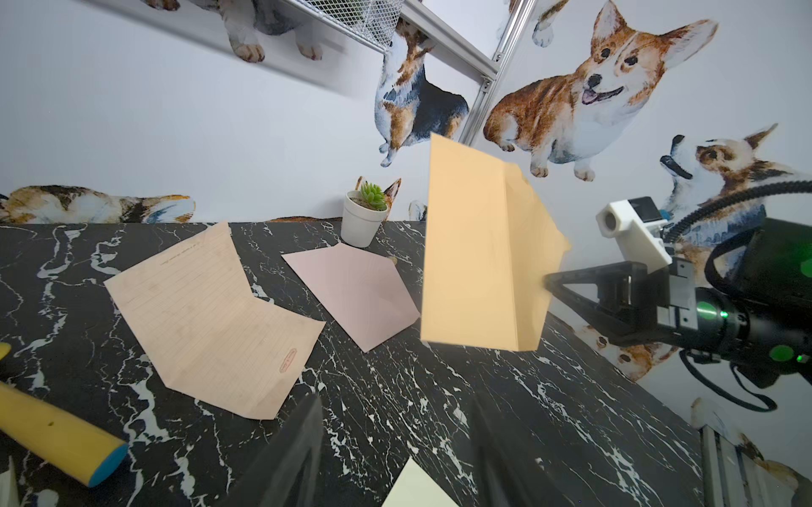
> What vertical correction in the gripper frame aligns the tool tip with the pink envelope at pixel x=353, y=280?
0.180 m down
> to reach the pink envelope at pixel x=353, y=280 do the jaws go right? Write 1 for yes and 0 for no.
0
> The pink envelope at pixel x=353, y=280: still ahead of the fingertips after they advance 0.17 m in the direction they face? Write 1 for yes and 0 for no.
1
